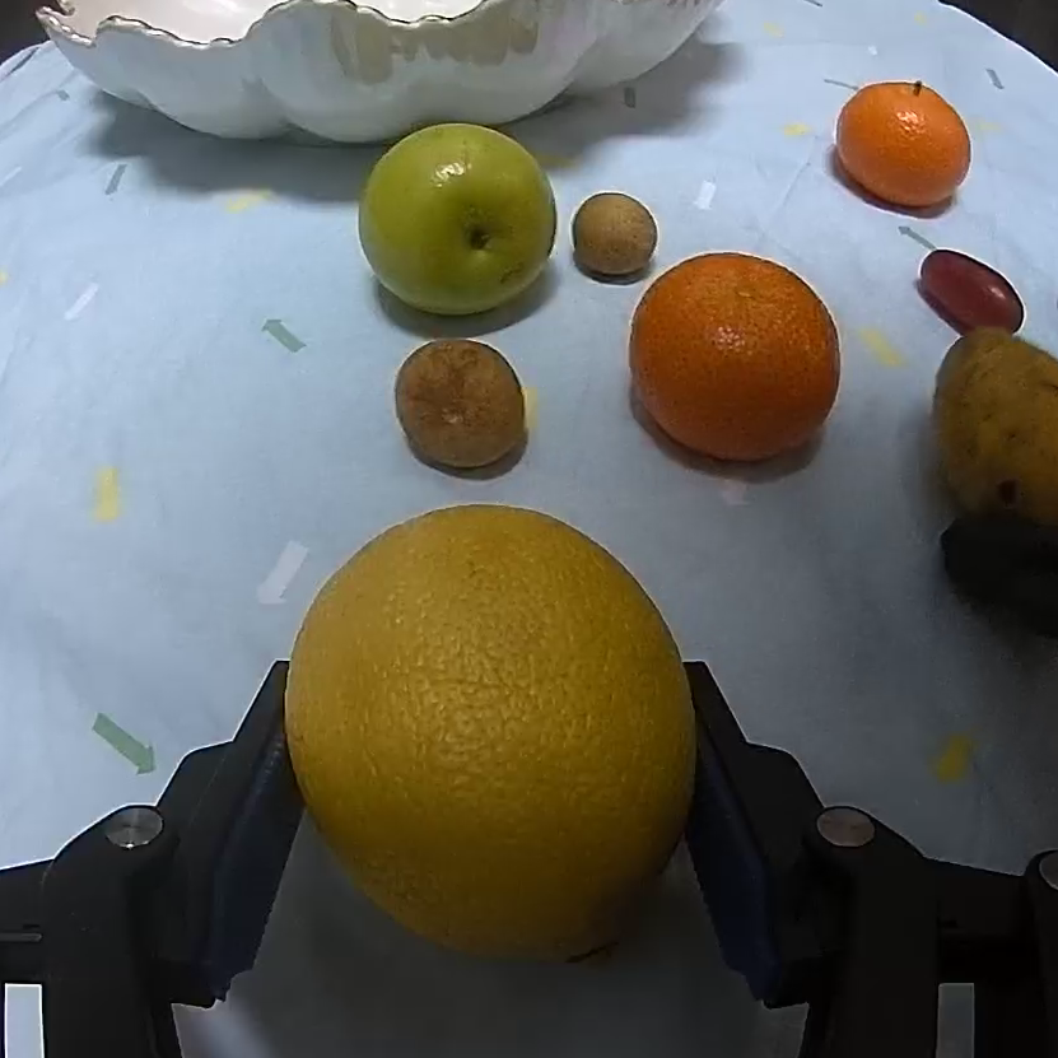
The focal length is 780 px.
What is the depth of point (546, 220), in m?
0.18
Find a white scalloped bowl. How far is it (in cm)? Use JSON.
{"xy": [344, 7], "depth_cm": 16.7}
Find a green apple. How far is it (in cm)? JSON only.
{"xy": [457, 208], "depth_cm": 16.8}
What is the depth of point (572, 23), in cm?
18.9
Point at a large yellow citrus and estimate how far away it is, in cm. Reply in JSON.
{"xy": [485, 695], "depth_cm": 8.0}
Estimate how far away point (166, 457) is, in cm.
17.0
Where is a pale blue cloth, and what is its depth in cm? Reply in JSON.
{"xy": [153, 316], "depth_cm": 20.0}
